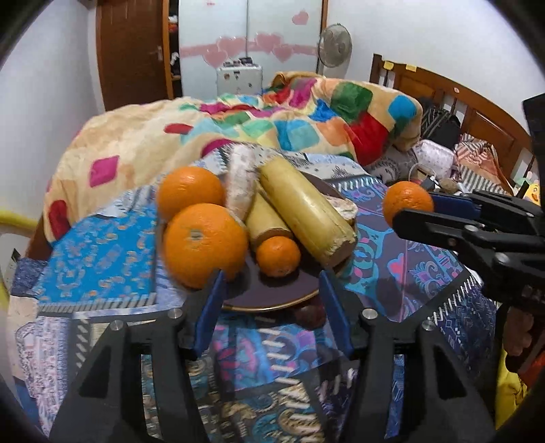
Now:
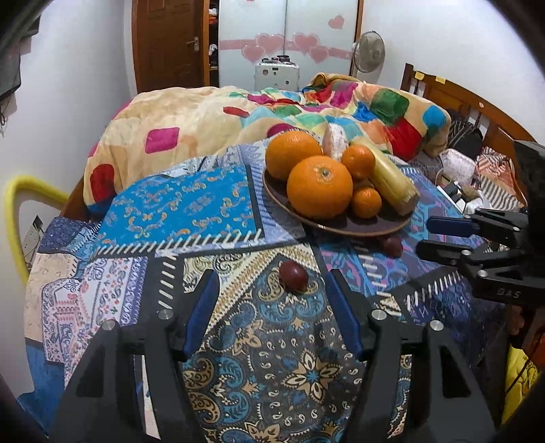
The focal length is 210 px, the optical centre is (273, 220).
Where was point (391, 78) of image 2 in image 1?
[360, 70]
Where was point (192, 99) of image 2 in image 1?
[140, 118]
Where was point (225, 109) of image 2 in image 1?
[166, 128]
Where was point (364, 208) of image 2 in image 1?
[271, 266]
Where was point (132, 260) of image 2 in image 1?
[60, 320]
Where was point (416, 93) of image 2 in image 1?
[385, 84]
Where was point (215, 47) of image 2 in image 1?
[177, 55]
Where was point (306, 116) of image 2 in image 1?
[253, 124]
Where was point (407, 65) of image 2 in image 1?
[375, 55]
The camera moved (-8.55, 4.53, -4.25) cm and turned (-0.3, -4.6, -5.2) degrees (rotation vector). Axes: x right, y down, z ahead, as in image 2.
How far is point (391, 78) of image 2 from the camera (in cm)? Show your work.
Match in image 1: (360, 70)
Lens distortion: too large to triangulate
Depth: about 129.3 cm
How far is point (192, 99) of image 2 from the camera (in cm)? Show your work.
Match in image 1: (140, 118)
Lens distortion: too large to triangulate
Depth: about 64.1 cm
